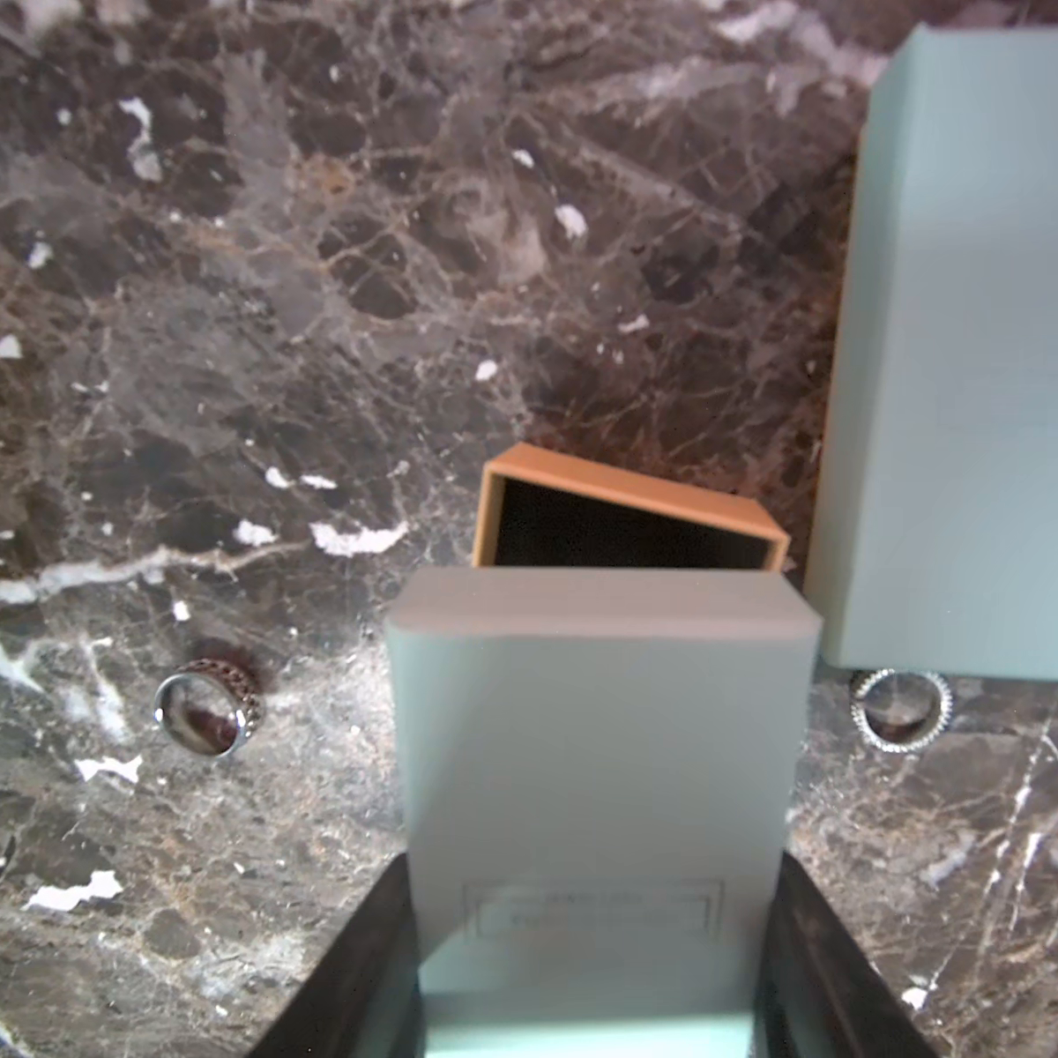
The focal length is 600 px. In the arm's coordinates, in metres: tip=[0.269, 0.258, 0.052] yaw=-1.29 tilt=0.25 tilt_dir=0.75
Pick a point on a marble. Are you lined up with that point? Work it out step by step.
Marble: at (340, 248)
Spot straight below the gripper: (590, 882)
Offset right in the image ≈ -0.052 m
Offset up in the image ≈ 0.095 m
Image right, in the arm's axes = (cos(yaw), sin(yaw)) = (cos(-1.29), sin(-1.29)) = (0.277, -0.961)
Image up, in the arm's axes = (-sin(yaw), cos(yaw)) = (0.961, 0.277)
Move = offset right * image right + offset up * image up = -0.052 * (0.277, -0.961) + 0.095 * (0.961, 0.277) = (0.077, 0.076) m
Target = tip + move = (0.269, 0.258) + (0.077, 0.076) = (0.346, 0.334) m
Length of the move = sqrt(0.077^2 + 0.076^2) = 0.108 m
Lined up (within 0.02 m)? 0.108 >= 0.02, so no
